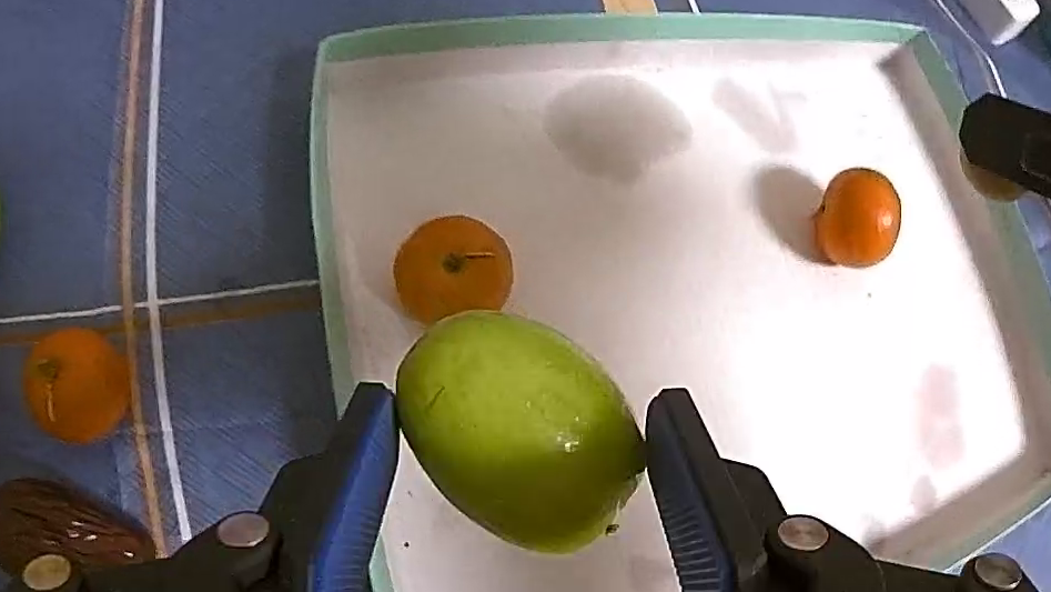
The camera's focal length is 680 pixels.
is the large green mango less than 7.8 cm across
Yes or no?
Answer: Yes
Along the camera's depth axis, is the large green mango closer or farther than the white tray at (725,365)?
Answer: Closer
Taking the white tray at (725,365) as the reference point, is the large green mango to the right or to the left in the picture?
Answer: Left
